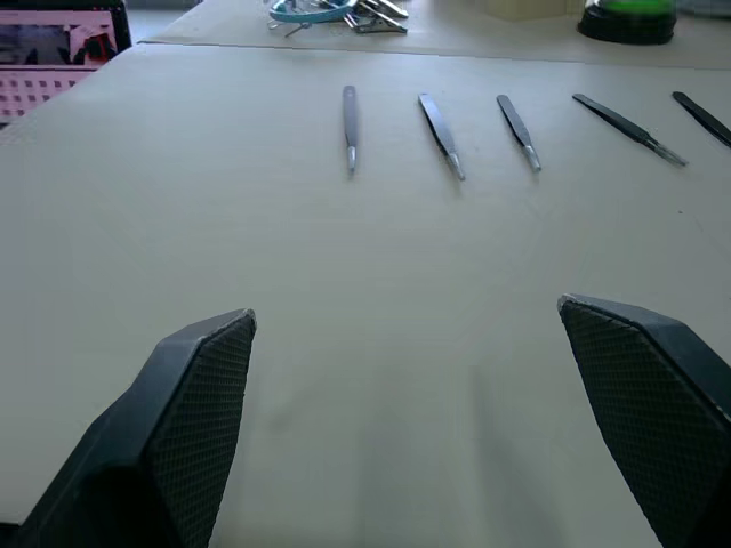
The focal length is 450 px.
**Question:** Depth of the spot at pixel 343,170 from the viewer?
[A] 450 mm [B] 76 mm [C] 248 mm [D] 137 mm
**Answer:** C

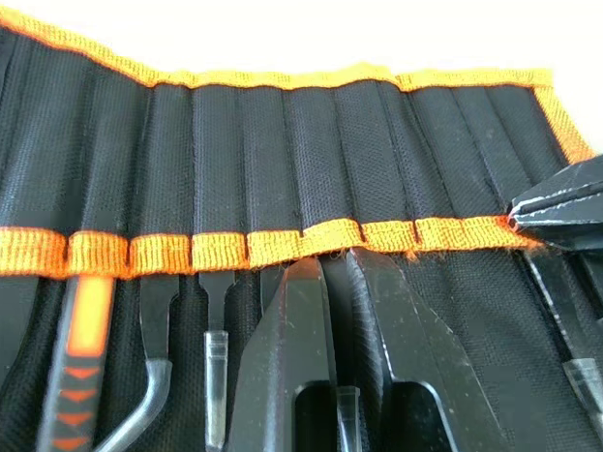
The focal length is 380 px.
**Question:** Depth of the orange handle at 86,333 from the viewer?
[A] 82 mm [B] 37 mm
**Answer:** A

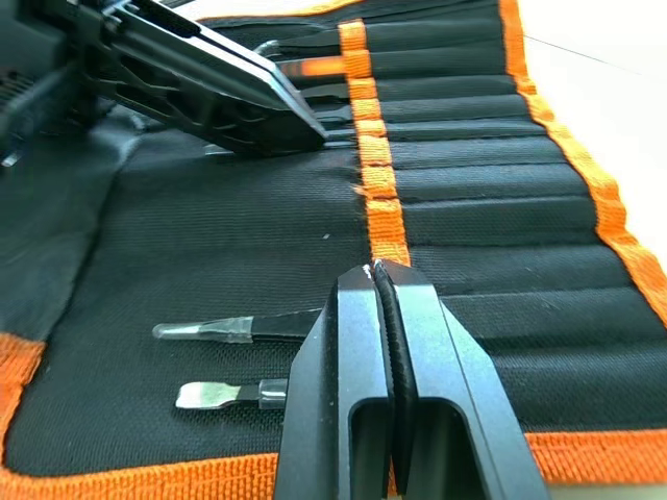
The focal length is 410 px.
**Question:** Depth of the spot at pixel 526,266 from the viewer?
[A] 113 mm [B] 72 mm
**Answer:** A

